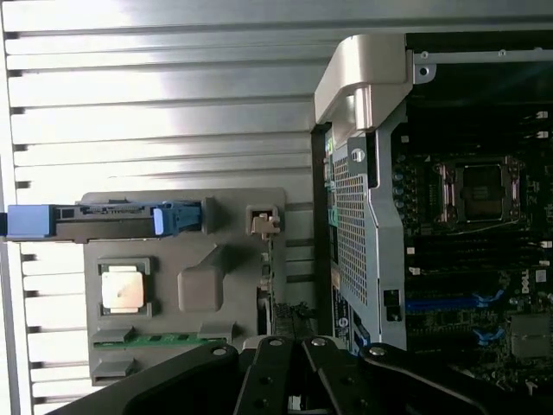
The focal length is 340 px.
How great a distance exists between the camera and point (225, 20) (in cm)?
36.8

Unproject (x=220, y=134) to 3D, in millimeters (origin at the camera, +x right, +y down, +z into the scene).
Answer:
(-60, -85, 373)

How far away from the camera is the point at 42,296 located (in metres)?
0.37

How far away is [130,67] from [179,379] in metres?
0.37

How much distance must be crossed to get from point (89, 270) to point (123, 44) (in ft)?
0.82

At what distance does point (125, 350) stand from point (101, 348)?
3.3 centimetres

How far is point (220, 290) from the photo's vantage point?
237 millimetres

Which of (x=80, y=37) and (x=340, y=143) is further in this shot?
(x=80, y=37)

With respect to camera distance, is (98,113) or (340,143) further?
(98,113)

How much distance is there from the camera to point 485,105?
35.6cm

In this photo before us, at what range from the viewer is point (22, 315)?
37.2 centimetres

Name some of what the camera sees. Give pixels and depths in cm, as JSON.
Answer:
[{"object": "gpu", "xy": [272, 284], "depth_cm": 29.6}]

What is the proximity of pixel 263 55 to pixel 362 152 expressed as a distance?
0.686 feet

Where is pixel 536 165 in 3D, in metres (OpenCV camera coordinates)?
(0.283, -0.050, 0.365)

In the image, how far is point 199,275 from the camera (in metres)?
0.23

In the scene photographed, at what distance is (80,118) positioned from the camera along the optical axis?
370 millimetres

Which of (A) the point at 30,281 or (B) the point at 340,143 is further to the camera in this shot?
(A) the point at 30,281

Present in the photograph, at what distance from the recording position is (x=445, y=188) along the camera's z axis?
358 millimetres
